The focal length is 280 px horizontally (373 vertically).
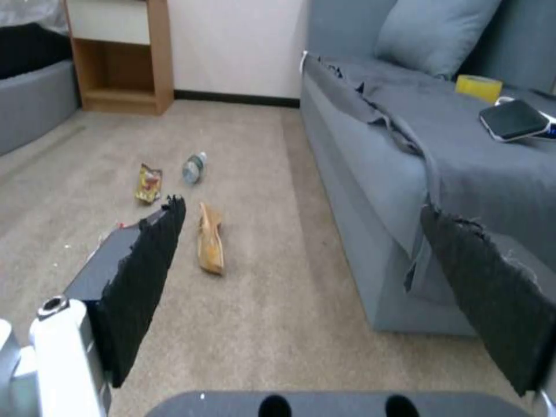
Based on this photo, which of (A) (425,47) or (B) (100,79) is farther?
(B) (100,79)

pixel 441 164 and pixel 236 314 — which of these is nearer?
pixel 441 164

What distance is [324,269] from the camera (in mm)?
740

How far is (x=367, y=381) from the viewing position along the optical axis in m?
0.52

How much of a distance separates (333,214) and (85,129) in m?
1.19

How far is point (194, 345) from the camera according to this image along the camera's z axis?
1.789 feet

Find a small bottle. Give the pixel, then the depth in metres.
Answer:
(195, 168), 0.993 metres

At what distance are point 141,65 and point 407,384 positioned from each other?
179.3 centimetres

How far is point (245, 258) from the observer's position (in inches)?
29.41

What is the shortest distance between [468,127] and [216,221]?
617 millimetres

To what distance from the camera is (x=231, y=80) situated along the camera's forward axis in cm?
180.3

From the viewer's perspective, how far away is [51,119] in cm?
125.0

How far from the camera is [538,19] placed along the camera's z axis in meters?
0.93

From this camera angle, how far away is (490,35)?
1078 millimetres

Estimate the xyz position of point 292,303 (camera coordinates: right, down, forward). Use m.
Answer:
(0.034, 0.161, 0.648)

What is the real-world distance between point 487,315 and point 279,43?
6.053 feet

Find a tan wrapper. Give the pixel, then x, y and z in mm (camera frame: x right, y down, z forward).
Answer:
(211, 239), at (-165, 55, 697)

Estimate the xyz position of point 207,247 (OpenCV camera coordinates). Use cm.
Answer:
(-17.3, 6.9, 68.8)
